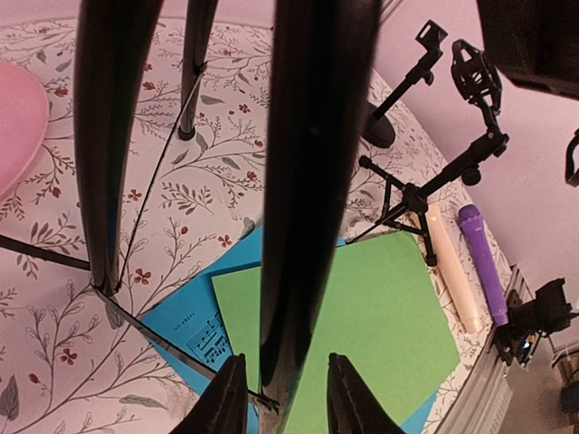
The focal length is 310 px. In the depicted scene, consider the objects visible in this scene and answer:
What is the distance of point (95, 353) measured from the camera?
17.5cm

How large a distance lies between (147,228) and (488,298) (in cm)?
54.1

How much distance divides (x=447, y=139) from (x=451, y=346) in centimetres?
52.8

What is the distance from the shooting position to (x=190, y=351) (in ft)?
0.693

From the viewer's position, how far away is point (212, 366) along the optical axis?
8.41 inches

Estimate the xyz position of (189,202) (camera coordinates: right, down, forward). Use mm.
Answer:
(-91, -10, 278)

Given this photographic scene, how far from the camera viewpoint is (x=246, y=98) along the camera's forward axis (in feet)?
1.306

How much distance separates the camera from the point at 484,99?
0.268 metres

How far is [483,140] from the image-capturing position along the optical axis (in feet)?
0.879

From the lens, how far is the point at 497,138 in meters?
0.259

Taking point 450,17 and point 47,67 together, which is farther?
point 450,17

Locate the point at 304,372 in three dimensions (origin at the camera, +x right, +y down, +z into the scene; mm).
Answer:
(15, 140, 247)

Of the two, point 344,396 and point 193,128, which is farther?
point 193,128

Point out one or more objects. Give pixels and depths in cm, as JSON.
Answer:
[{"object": "leg", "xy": [308, 181], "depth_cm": 3.8}]

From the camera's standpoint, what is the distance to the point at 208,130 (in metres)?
0.334

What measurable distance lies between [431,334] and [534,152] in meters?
0.513

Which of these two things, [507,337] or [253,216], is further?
[507,337]

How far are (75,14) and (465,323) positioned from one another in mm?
741
